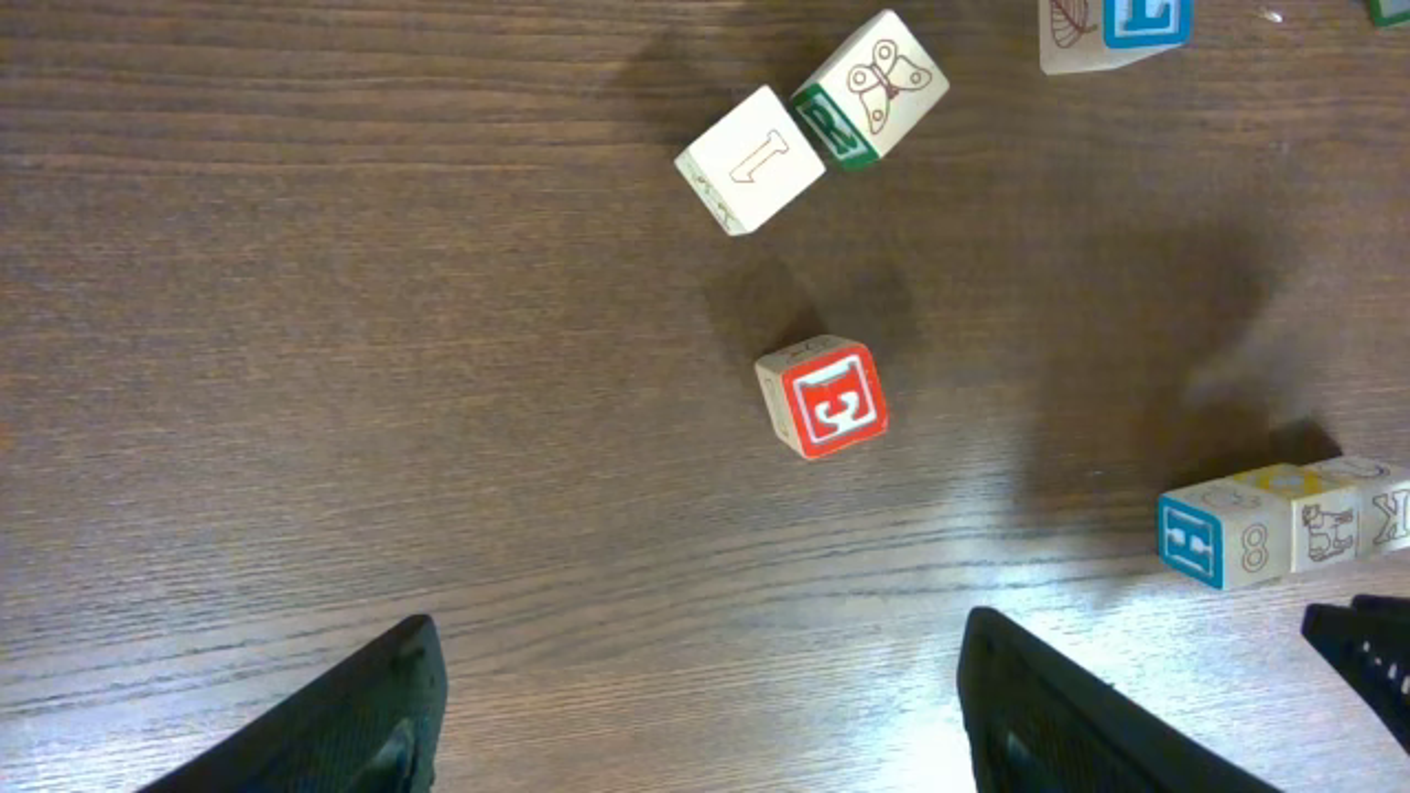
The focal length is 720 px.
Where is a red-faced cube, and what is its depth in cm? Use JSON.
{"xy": [820, 384], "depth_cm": 22.2}
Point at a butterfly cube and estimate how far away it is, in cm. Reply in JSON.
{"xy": [864, 100], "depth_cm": 20.8}
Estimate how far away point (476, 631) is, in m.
0.247
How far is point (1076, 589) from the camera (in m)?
0.292
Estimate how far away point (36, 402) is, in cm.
21.0
